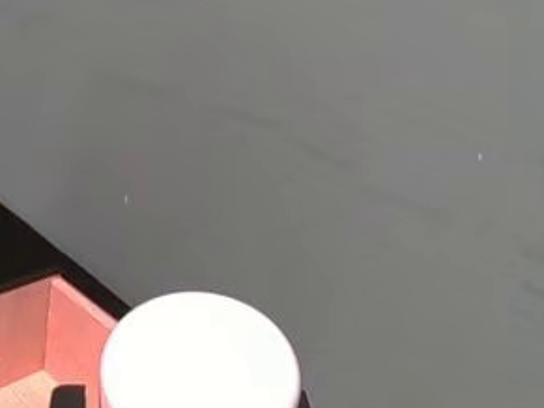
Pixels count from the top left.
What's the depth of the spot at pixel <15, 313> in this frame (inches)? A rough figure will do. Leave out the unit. 13
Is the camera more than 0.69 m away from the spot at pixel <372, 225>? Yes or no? no
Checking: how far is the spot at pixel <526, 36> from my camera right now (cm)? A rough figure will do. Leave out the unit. 34
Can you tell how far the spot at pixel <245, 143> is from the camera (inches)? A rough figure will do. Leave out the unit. 18
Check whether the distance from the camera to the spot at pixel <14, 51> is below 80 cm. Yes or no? yes
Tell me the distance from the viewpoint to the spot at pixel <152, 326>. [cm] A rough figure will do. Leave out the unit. 14
